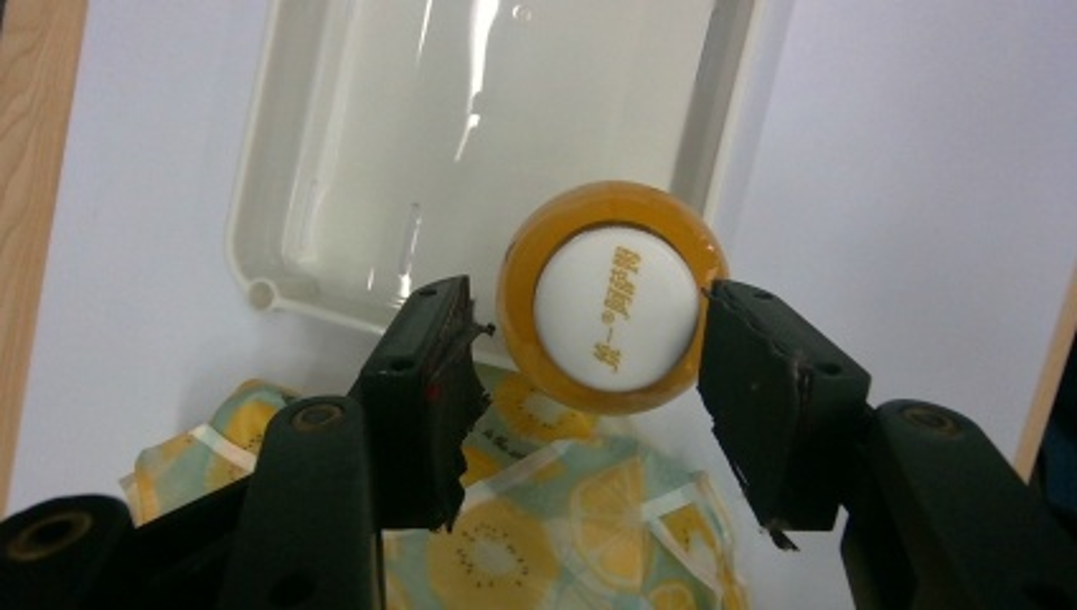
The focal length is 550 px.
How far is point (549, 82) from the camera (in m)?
0.262
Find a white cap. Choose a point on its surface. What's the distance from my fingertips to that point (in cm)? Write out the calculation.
Where the fingertips would meet: pixel (585, 342), depth ≈ 11.4 cm
White cap: pixel (615, 291), depth ≈ 11.1 cm
Ahead = object depth − fingertip depth = 11.1 − 11.4 = -0.3 cm
Right of the fingertips ≈ 0.6 cm
Down from the fingertips ≈ -1.0 cm
Straight-line distance = √(ahead² + right² + down²) = √((-0.3)² + 0.6² + (-1.0)²) = 1.2 cm
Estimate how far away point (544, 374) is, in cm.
12.5
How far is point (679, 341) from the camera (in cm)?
11.1
